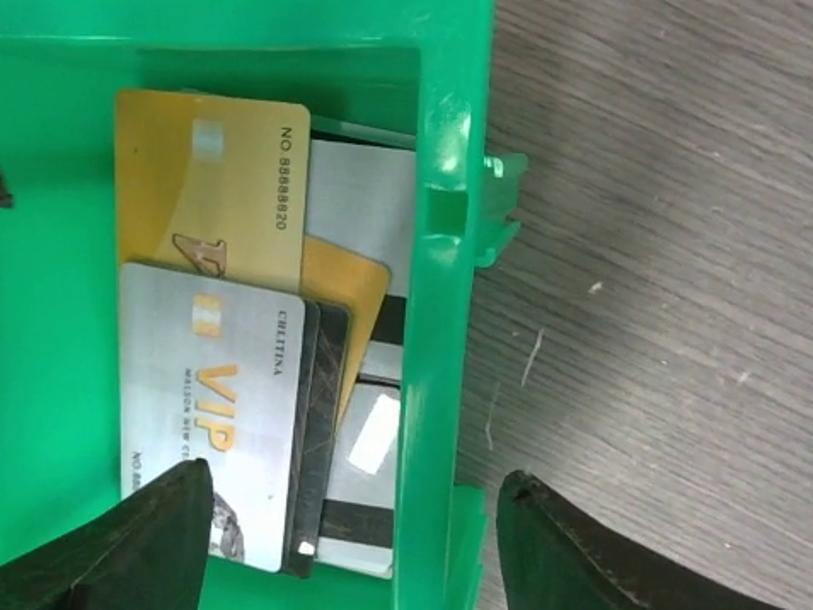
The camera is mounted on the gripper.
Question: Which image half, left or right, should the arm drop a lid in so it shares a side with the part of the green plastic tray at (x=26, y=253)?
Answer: left

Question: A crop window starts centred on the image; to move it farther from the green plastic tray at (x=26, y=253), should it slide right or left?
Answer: right

